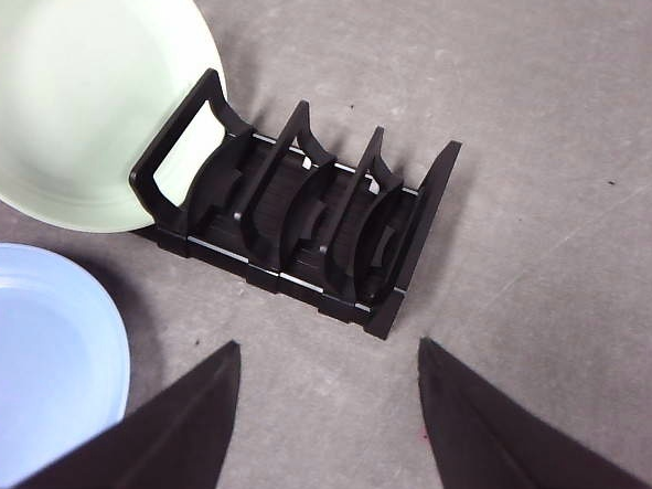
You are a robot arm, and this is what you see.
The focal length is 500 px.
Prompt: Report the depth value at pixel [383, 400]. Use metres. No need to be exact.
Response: 0.32 metres

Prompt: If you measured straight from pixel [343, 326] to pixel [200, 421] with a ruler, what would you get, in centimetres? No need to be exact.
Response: 25 centimetres

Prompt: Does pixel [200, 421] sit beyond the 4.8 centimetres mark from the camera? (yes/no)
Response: Yes

